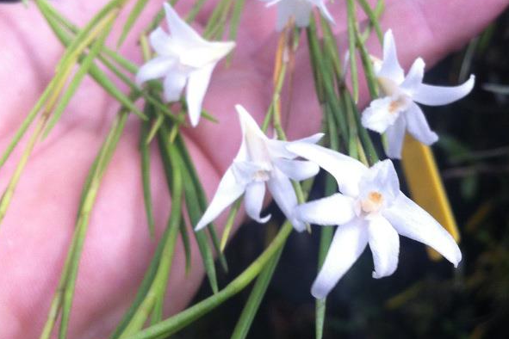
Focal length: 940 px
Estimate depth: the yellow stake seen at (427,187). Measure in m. Somewhere near 0.248 meters.
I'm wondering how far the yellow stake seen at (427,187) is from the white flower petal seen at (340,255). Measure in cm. They're about 7.5 centimeters apart.
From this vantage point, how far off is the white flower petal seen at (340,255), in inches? Around 7.0 inches.
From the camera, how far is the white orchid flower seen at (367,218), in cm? I'd estimate 18.0 centimeters.
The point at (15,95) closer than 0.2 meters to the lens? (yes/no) no
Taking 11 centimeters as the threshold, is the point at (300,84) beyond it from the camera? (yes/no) yes
